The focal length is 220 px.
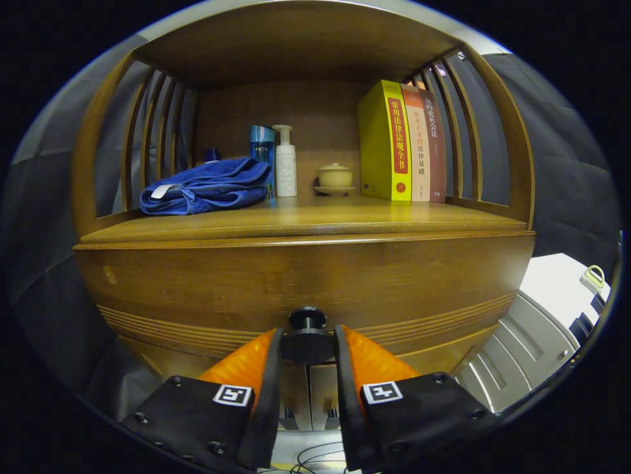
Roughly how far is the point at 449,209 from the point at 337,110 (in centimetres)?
40.8

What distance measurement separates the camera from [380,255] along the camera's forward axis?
0.157 metres

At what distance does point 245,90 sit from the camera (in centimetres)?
42.9

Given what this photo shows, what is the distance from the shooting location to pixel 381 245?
15.6 cm

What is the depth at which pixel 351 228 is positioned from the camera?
0.527 feet

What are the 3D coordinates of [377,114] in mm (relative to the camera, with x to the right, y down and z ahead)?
(128, -288, 359)

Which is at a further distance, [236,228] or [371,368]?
[236,228]

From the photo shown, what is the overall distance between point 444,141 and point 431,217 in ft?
0.943

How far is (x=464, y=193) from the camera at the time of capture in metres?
0.332

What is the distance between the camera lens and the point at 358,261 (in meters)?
0.156

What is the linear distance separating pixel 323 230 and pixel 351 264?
1.38 inches

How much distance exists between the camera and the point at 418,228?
0.165 meters

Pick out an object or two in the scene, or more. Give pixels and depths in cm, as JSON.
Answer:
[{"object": "countertop", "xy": [303, 221], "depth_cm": 17.1}, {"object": "knob", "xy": [308, 335], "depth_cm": 11.8}]

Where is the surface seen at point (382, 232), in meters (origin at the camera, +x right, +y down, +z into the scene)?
(0.053, -0.004, 0.163)

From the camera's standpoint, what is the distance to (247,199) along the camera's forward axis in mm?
277

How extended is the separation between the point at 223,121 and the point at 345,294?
1.841ft

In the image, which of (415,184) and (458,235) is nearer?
(458,235)

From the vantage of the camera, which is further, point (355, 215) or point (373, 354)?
point (355, 215)
